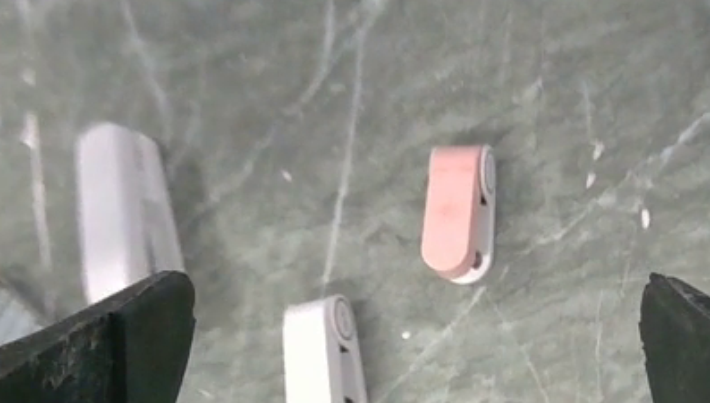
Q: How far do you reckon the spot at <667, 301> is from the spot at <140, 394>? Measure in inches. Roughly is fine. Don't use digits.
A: four inches
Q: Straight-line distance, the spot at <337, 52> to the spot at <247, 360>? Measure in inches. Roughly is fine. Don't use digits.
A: seven inches
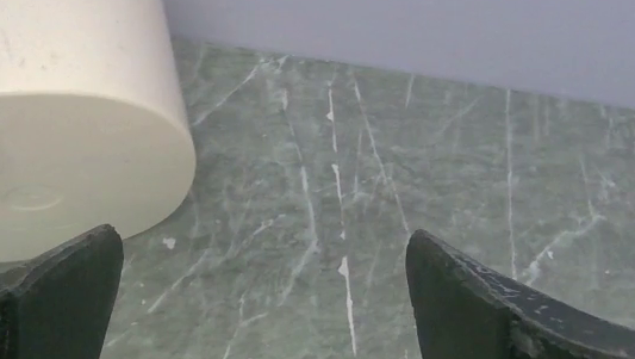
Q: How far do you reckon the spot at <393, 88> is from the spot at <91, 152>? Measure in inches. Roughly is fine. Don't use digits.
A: eighteen inches
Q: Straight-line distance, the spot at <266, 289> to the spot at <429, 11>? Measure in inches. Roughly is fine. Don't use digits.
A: fifteen inches
